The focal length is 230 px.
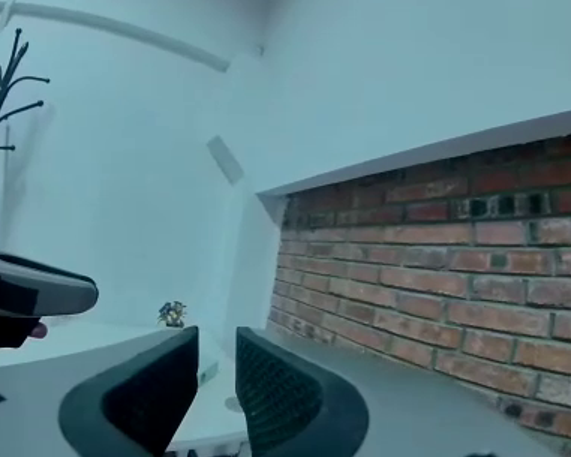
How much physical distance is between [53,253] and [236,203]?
80.7 centimetres

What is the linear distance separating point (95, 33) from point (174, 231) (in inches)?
43.60

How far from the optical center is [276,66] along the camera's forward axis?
1.03 m

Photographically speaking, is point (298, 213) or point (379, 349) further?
point (298, 213)

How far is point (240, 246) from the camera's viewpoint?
36.16 inches

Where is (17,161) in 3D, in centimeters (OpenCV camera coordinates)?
(-101.1, -26.6, 45.8)

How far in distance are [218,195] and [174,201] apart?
0.21 m

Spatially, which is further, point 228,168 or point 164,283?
point 228,168

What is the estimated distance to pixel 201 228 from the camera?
0.97 m

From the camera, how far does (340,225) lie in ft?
2.62

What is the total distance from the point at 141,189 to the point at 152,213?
113 millimetres

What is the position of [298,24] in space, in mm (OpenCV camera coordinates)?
(132, -1015, 929)

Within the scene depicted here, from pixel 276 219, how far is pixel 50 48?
1.38m

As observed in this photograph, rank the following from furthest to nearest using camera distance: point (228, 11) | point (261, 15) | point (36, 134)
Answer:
point (261, 15), point (228, 11), point (36, 134)

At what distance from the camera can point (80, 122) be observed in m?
0.63

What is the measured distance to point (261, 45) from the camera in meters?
1.17

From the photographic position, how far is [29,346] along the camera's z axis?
1.097 feet

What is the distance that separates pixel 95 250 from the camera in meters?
0.67

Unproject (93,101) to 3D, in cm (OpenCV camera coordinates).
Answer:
(-79.2, -56.6, 65.8)

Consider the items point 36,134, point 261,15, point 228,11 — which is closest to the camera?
point 36,134

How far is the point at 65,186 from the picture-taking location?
59.7 centimetres

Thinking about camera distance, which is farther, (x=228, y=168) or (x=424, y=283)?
(x=228, y=168)

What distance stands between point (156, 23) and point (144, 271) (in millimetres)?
1259
